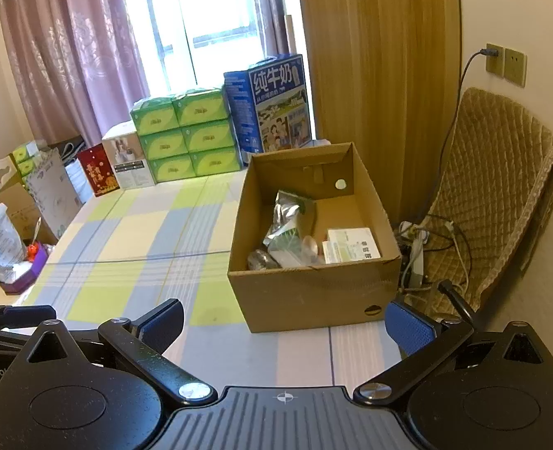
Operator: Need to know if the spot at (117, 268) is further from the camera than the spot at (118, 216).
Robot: No
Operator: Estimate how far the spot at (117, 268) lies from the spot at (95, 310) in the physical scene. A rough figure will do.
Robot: Approximately 12 cm
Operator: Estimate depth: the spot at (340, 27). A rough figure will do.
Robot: Approximately 73 cm
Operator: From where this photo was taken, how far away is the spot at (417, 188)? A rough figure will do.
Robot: Approximately 107 cm
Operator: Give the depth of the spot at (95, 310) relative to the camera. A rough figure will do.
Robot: Approximately 53 cm
